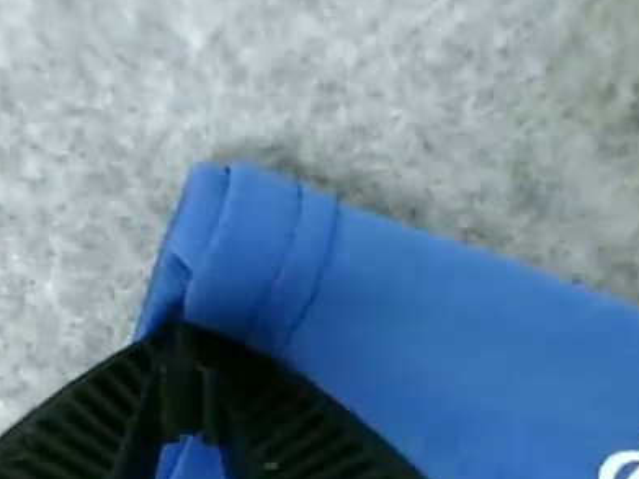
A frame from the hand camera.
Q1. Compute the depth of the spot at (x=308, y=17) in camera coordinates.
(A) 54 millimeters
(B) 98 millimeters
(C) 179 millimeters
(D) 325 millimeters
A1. B

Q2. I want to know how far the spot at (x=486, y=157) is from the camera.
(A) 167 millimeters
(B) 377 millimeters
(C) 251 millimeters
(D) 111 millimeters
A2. D

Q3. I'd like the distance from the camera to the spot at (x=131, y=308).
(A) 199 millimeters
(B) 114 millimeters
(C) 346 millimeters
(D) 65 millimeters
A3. B

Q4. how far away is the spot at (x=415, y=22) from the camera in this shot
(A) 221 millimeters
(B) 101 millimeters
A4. B

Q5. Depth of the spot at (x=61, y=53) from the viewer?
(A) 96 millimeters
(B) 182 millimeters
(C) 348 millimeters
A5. A

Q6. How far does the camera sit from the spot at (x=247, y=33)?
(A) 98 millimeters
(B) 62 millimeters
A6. A

